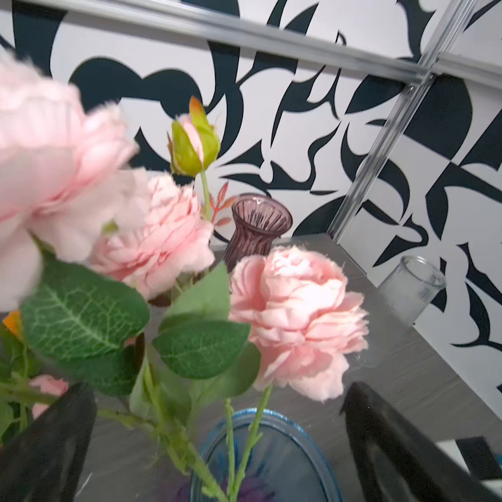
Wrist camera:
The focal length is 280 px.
Would the hand remain short of the dark plum vase @ <262, 218> following a 69 centimeters forward move along its axis? Return a boolean. false
Which way should I jog the tool to line it up with the dark plum vase @ <262, 218>, left or right? right
